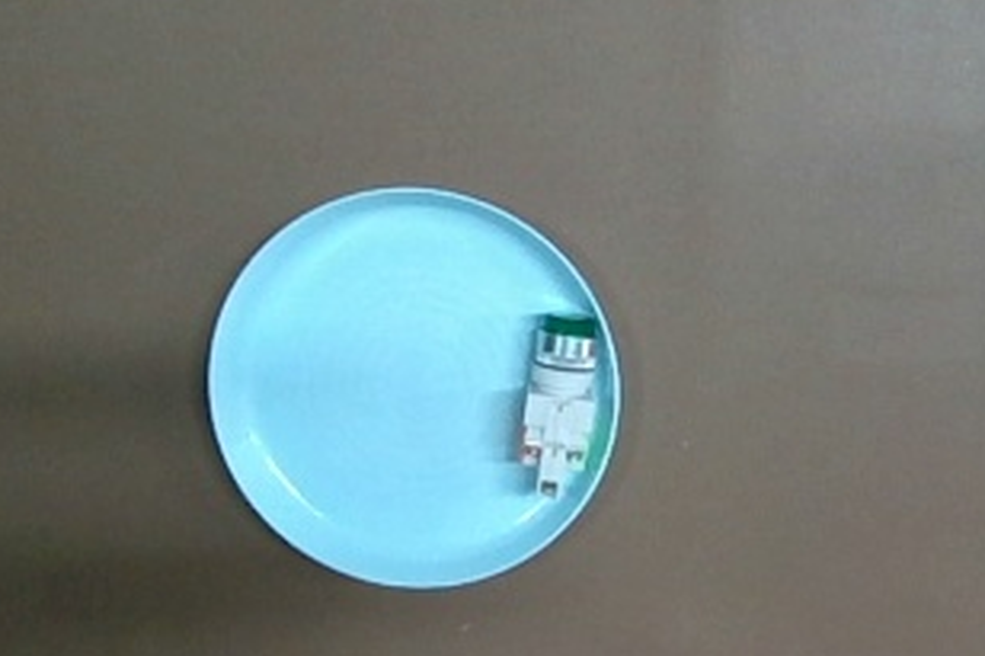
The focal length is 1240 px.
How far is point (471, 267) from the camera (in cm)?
56.3
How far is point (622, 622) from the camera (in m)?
0.607
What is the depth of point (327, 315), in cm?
56.5
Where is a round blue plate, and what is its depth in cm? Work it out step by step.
Location: (372, 340)
Endpoints: (209, 388), (618, 388)
Apparent size = 618 − 209 = 409 px
Real size ≈ 18.5 cm
Distance = focal length × real size / apparent size = 1240 × 18.5 / 409 = 56.1 cm
